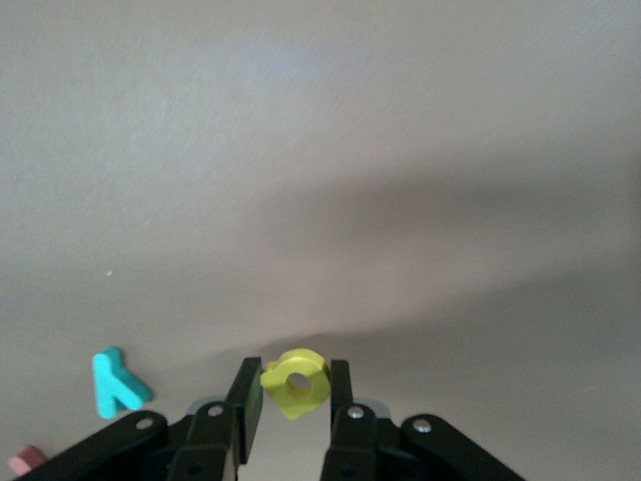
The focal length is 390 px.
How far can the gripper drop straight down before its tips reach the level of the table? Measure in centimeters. The tool tip's height over the table is 1.9 cm.
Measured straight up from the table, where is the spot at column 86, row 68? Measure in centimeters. Relative to the table, the height of the spot at column 86, row 68 is 0.0 cm.
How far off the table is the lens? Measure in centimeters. The lens's height over the table is 16.6 cm.
